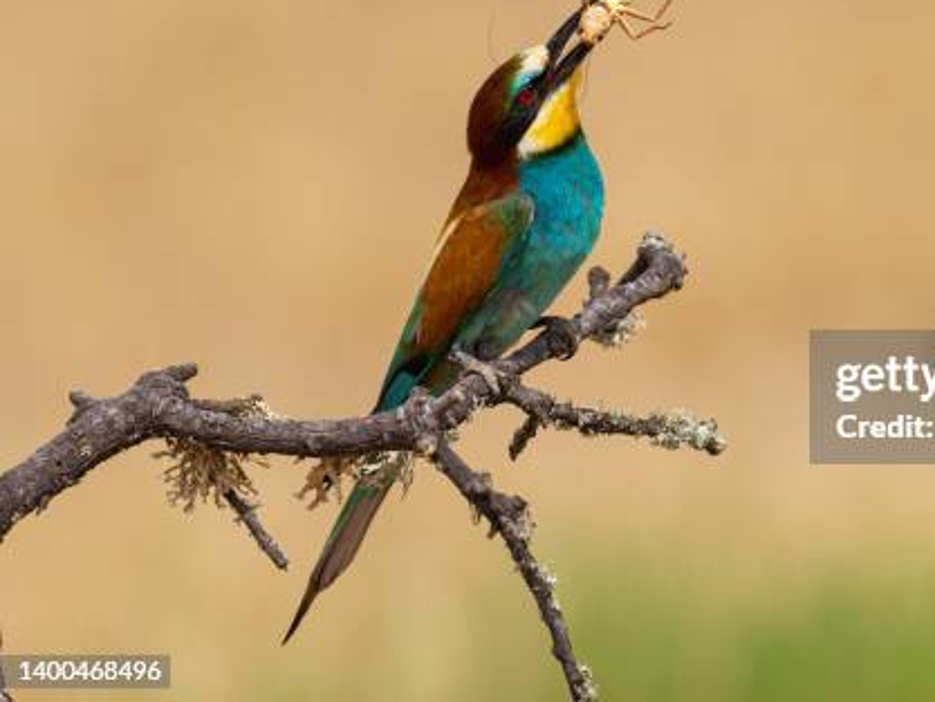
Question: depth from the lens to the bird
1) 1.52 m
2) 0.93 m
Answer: 1)

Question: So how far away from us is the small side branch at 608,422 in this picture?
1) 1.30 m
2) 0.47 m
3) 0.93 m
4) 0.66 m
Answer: 1)

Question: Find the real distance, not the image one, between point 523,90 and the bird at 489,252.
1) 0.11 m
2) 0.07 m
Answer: 2)

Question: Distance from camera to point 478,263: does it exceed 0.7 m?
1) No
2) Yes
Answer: 2)

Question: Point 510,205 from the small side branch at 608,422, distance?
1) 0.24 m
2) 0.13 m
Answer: 1)

